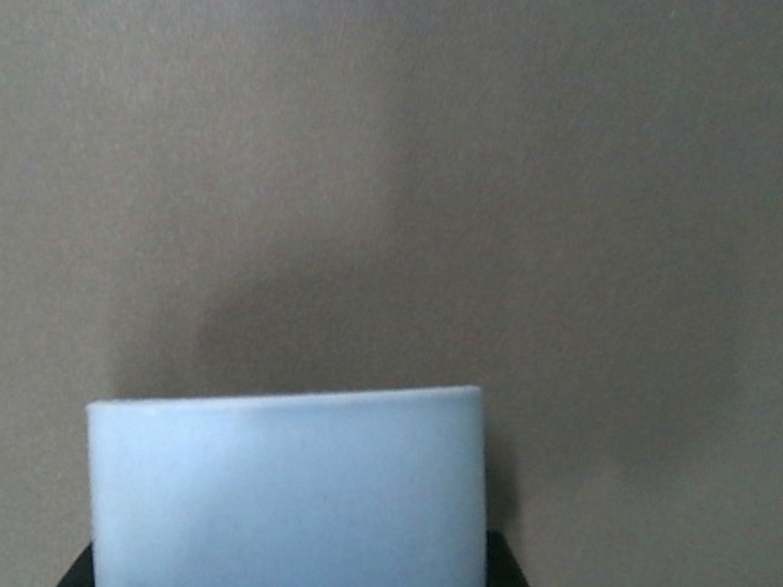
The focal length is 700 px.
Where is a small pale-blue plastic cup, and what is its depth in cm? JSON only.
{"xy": [289, 539], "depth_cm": 10.1}
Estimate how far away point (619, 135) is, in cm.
17.4
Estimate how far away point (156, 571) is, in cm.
10.5
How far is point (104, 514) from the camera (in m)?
0.113
